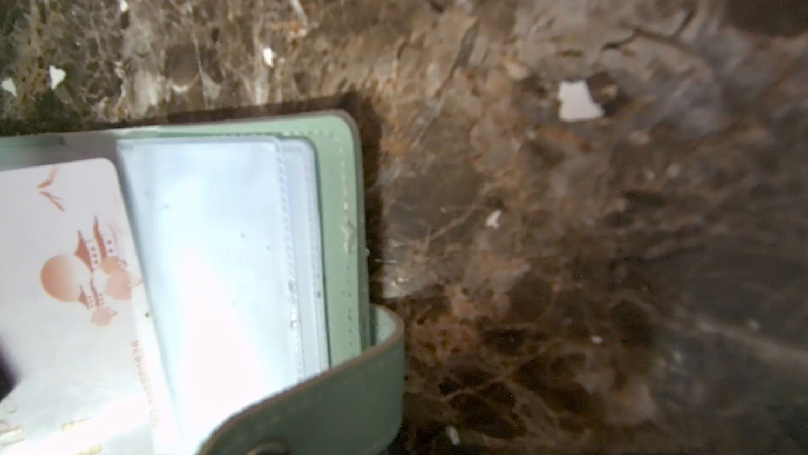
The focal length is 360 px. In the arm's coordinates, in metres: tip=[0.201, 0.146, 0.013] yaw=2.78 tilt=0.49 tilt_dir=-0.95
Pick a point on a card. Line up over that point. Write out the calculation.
Card: at (14, 244)
Spot straight below the gripper: (364, 433)
Gap right in the picture ~ -0.091 m
Gap up in the picture ~ 0.047 m
Picture right, in the arm's axes = (cos(yaw), sin(yaw)) = (cos(2.78), sin(2.78)) = (-0.935, 0.354)
Picture up, in the arm's axes = (-sin(yaw), cos(yaw)) = (-0.354, -0.935)
Move = gap right * picture right + gap up * picture up = -0.091 * (-0.935, 0.354) + 0.047 * (-0.354, -0.935) = (0.068, -0.076) m
Goal = tip + move = (0.201, 0.146) + (0.068, -0.076) = (0.269, 0.070) m
Length of the move = sqrt(0.068**2 + (-0.076)**2) = 0.102 m
Lined up to begin with (within 0.02 m)? 0.102 >= 0.02, so no
